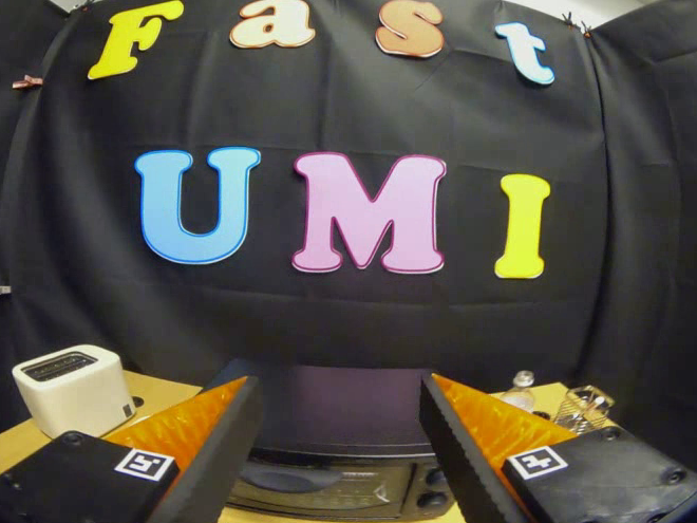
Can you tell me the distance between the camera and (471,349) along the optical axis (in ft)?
2.77

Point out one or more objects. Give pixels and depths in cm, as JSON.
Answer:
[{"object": "white slot toaster", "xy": [71, 389], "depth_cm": 36.8}, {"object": "dark toaster oven", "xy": [336, 448], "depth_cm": 28.8}]

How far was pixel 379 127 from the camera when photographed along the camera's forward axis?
78.4 centimetres

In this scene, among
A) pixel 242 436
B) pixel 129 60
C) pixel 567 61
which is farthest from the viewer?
pixel 567 61

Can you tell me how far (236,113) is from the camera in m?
0.75

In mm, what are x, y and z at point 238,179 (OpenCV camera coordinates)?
(-260, -221, 766)

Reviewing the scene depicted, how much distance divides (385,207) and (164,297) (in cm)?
60.2

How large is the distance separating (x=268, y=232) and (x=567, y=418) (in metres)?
0.80

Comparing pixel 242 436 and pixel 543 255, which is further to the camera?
pixel 543 255

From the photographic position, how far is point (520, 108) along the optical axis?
0.81 meters

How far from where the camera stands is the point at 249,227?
77.8cm

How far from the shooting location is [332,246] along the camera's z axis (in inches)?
31.45

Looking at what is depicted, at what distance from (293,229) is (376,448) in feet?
1.96

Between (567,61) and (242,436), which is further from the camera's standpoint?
(567,61)

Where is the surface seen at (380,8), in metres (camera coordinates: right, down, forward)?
(0.101, -0.839, 0.747)

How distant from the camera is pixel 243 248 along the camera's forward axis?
2.562 feet

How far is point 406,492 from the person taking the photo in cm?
29.8

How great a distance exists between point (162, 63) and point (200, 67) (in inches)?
5.06
